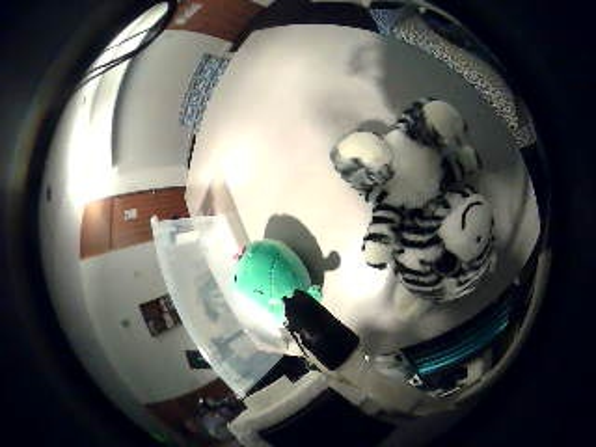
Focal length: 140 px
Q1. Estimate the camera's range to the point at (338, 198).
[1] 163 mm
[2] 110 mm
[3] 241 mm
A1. [1] 163 mm

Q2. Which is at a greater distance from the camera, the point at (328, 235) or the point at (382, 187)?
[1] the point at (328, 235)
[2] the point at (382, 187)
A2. [1] the point at (328, 235)

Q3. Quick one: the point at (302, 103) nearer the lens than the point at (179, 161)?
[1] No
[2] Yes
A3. [2] Yes

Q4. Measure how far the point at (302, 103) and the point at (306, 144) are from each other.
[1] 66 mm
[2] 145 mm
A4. [1] 66 mm

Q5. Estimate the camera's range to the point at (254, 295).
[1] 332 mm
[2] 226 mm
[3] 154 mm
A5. [3] 154 mm

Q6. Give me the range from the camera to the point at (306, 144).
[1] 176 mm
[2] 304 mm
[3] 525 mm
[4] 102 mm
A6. [1] 176 mm

